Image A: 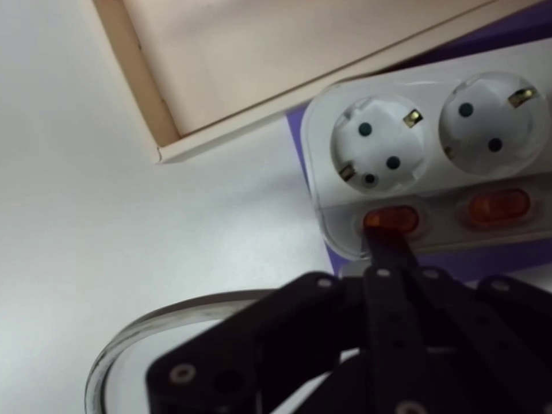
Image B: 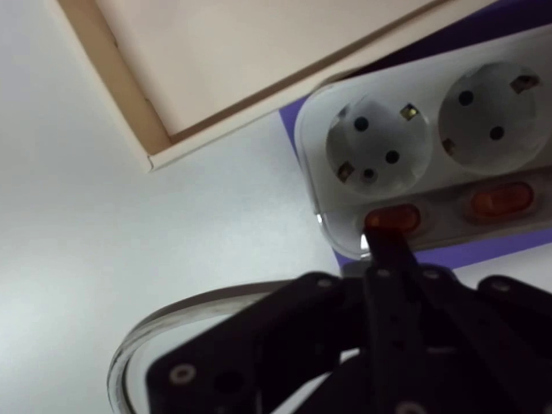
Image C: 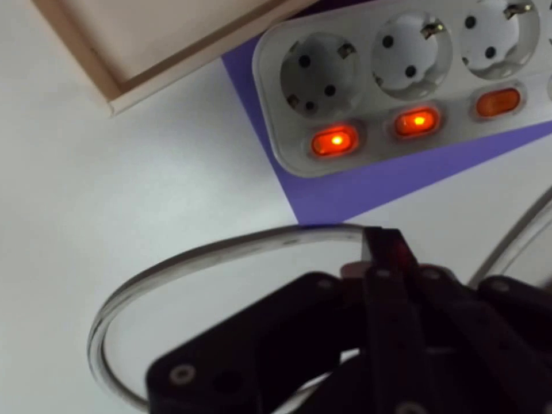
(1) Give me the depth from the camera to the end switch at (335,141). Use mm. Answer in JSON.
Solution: {"value_mm": 203}
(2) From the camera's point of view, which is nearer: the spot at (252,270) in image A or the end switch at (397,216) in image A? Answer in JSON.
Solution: {"value": "end switch at (397,216) in image A"}
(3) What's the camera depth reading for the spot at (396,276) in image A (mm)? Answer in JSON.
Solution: {"value_mm": 125}
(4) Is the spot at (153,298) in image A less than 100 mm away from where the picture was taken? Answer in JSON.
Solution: {"value": false}
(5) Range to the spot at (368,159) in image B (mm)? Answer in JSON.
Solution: {"value_mm": 176}
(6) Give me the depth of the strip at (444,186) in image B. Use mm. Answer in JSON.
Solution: {"value_mm": 156}
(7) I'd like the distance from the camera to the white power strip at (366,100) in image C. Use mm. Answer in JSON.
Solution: {"value_mm": 198}
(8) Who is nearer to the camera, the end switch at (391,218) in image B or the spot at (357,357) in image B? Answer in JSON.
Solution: {"value": "spot at (357,357) in image B"}
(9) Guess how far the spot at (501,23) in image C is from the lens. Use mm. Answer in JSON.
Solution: {"value_mm": 193}
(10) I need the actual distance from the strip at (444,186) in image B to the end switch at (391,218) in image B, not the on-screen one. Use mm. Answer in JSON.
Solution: {"value_mm": 23}
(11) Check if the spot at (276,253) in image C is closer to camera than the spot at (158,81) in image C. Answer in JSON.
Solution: {"value": false}
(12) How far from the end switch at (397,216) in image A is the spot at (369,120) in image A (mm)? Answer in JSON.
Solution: {"value_mm": 43}
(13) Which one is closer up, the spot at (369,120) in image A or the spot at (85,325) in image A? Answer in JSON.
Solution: {"value": "spot at (369,120) in image A"}
